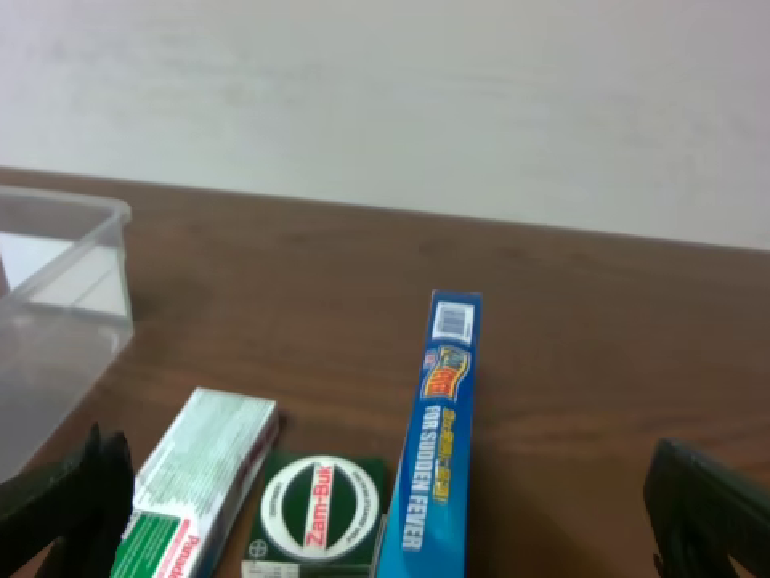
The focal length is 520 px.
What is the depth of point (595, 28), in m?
0.502
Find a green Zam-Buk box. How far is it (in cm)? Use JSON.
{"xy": [316, 522], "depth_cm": 24.2}
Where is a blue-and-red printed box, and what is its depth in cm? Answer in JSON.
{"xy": [427, 521], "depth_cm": 15.4}
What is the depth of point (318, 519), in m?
0.243
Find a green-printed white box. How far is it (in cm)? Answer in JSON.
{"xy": [202, 466], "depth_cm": 26.1}
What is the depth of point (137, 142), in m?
0.605
